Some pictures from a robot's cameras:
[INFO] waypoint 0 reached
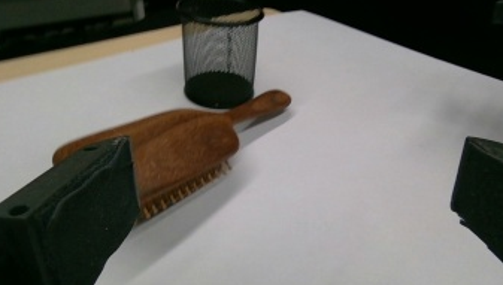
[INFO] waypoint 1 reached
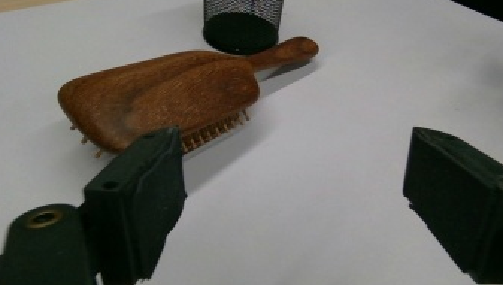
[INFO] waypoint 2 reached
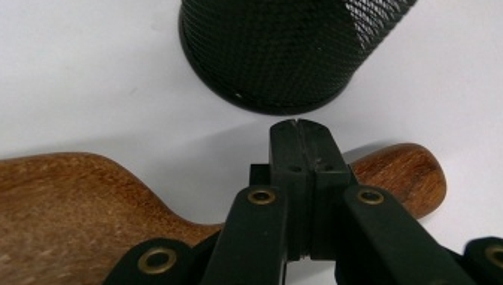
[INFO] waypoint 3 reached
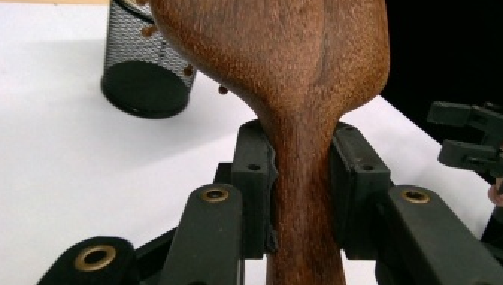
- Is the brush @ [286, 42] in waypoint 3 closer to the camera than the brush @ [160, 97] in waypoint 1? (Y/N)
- Y
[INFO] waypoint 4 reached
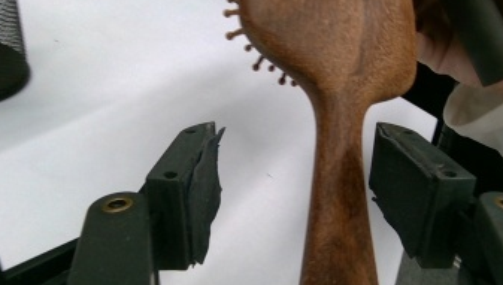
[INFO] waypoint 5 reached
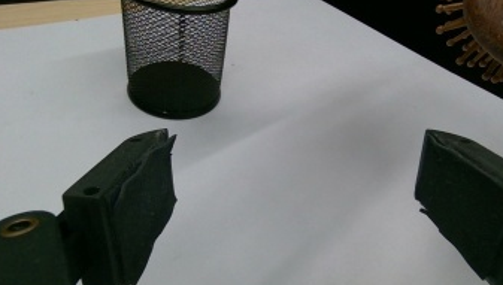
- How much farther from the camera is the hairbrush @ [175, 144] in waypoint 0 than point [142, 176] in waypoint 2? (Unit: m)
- 0.123 metres
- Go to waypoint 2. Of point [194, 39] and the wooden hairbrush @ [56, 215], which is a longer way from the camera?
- point [194, 39]
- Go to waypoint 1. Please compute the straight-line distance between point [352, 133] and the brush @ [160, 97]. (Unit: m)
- 0.158 metres
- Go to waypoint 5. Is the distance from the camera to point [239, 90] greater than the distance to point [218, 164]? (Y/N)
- Y
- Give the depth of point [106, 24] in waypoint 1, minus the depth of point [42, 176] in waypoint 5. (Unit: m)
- 0.136 metres
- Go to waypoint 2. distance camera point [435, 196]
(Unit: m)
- 0.114 metres
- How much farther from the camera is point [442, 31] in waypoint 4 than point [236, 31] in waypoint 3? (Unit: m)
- 0.124 metres
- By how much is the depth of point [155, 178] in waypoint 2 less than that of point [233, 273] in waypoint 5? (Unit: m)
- 0.073 metres
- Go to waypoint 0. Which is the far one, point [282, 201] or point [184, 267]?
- point [282, 201]
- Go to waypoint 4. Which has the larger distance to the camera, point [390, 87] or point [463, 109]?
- point [463, 109]
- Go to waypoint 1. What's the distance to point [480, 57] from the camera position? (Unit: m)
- 0.387 metres
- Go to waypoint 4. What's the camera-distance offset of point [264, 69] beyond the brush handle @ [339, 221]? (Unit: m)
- 0.297 metres
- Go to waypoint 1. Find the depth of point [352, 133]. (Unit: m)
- 0.271 metres
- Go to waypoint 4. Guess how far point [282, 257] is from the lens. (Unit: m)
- 0.213 metres
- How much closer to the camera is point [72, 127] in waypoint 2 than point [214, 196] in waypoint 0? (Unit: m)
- 0.143 metres
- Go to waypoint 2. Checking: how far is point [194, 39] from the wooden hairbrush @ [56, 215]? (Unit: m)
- 0.078 metres
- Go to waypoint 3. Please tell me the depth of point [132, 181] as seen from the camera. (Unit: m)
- 0.254 metres
